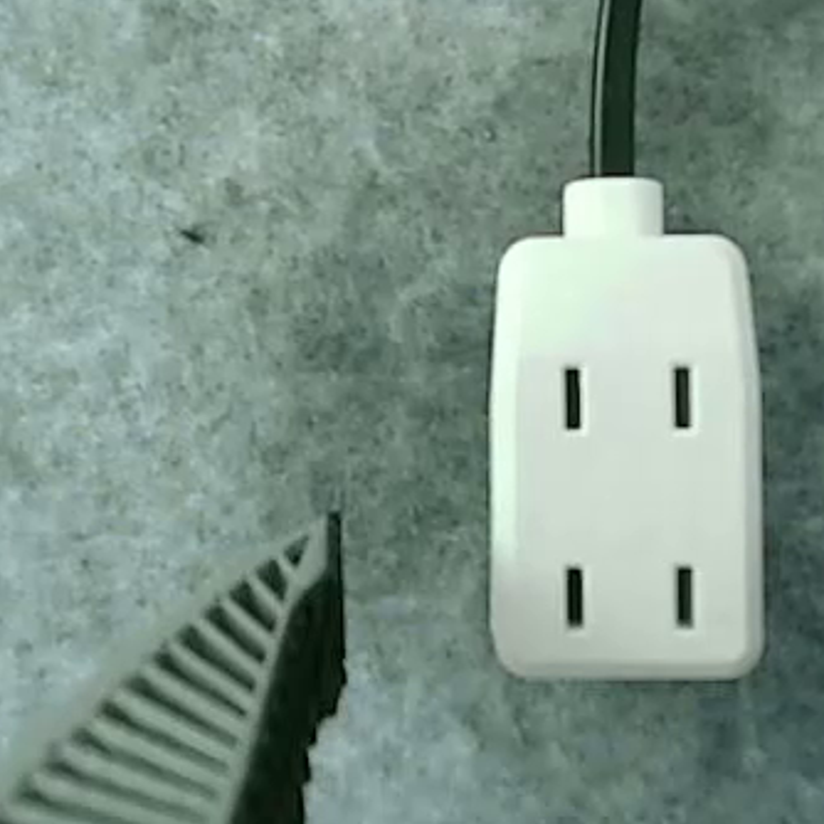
1. Splitting the image down the middle, would the left piece hold less or more of the white rectangular double socket block at (630, 386) than the right piece?
less
2. If this photo were rotated 180 degrees, which side would the white rectangular double socket block at (630, 386) be on, left or right?
left
3. To push the grey felt worktop at (48, 144) off the farther of the photo's left and right edges, which side of it do I poke, left or right?
left
